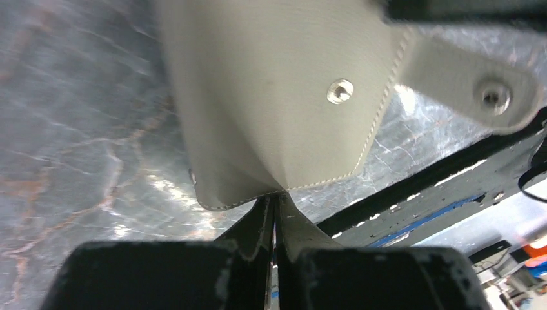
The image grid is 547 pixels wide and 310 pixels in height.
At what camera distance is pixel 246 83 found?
0.297 feet

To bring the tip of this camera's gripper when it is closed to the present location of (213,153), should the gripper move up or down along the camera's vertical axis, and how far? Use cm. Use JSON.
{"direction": "up", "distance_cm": 1.9}

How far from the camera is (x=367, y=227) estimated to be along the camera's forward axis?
231 mm

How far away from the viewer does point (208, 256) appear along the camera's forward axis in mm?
32

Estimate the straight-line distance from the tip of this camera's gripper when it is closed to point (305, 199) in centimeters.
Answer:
2.8

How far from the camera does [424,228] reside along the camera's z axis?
27.3 centimetres

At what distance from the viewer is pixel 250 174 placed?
0.386ft

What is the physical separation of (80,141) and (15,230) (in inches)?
2.20

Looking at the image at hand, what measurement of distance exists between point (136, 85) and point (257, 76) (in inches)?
1.48

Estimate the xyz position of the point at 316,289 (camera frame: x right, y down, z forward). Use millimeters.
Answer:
(4, 14, 30)

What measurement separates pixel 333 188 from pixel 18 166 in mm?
144

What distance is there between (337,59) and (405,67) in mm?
26

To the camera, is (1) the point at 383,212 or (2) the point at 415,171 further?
(1) the point at 383,212

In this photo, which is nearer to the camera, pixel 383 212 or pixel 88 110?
pixel 88 110

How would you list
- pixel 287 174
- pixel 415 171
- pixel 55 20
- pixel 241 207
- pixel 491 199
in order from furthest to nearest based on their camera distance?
1. pixel 491 199
2. pixel 415 171
3. pixel 241 207
4. pixel 287 174
5. pixel 55 20

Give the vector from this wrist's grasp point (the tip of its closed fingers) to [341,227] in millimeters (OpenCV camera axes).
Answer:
(52, 37, 69)

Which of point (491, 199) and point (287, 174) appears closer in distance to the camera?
point (287, 174)

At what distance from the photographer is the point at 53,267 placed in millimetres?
137

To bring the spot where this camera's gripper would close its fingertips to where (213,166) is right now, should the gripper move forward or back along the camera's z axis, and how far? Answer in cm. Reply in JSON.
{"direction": "back", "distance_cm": 3.7}

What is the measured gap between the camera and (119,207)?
4.82 inches

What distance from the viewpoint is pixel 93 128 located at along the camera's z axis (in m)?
0.092

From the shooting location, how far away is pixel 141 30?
76 mm

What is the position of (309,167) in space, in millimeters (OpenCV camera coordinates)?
(14, 5, 126)

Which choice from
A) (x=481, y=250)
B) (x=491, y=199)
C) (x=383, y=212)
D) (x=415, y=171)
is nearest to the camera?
(x=415, y=171)

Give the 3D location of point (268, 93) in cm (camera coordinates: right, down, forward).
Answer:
(-0.3, -2.1, 9.5)

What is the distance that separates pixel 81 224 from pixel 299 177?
9.9cm
